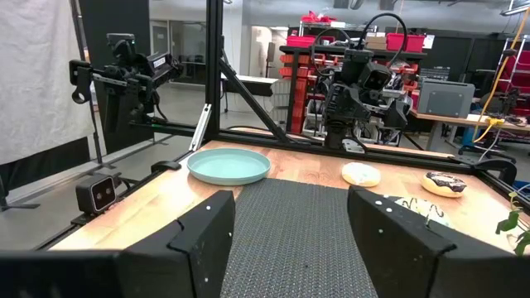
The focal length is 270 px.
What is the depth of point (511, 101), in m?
2.24
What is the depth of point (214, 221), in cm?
7.5
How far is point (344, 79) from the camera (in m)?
0.62
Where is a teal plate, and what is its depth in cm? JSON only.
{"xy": [224, 165], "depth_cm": 61.2}
